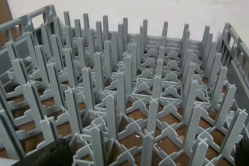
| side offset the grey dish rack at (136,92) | Left 3 centimetres. |
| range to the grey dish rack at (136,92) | 37 centimetres. |
